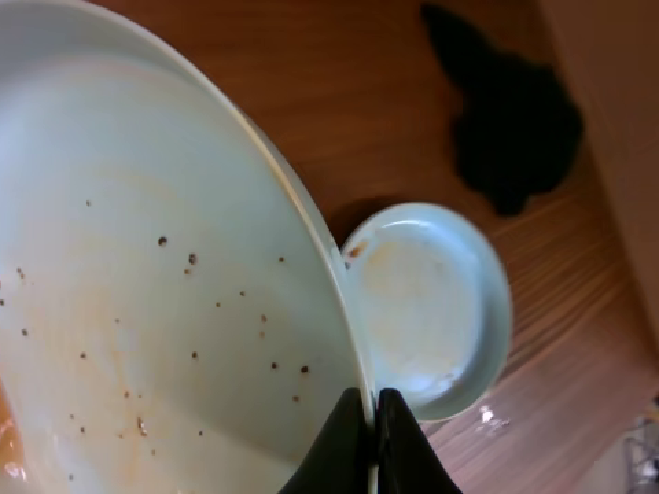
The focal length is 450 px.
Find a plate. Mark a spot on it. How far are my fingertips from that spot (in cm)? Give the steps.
Where the fingertips would meet: at (369, 409), depth ≈ 9.5 cm
Plate: at (427, 287), depth ≈ 40.9 cm
Ahead = object depth − fingertip depth = 40.9 − 9.5 = 31.4 cm
Right of the fingertips ≈ 5.2 cm
Down from the fingertips ≈ 0.4 cm
Distance = √(ahead² + right² + down²) = √(31.4² + 5.2² + 0.4²) = 31.8 cm
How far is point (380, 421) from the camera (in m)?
0.08
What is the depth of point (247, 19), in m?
0.37
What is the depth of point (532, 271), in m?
0.49
